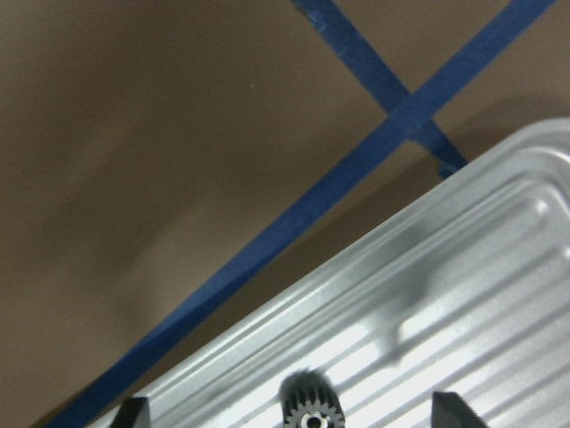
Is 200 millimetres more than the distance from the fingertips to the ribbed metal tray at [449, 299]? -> yes
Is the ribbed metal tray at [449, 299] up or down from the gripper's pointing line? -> up
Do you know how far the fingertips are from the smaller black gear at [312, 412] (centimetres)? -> 1.2 centimetres
